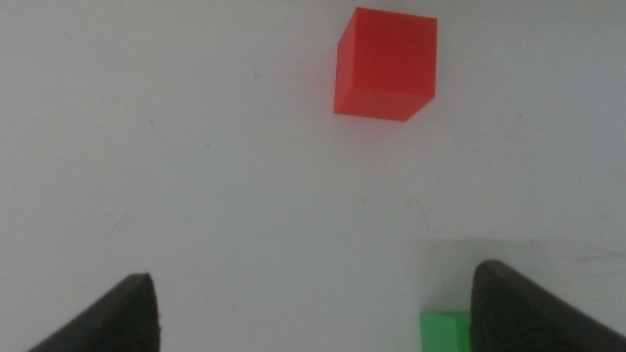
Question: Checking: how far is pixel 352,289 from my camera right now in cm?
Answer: Approximately 33.1 cm.

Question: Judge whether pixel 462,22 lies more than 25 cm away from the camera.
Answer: Yes.

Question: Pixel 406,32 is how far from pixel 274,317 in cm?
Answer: Approximately 18.8 cm.

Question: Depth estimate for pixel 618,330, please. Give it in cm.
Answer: Approximately 34.8 cm.

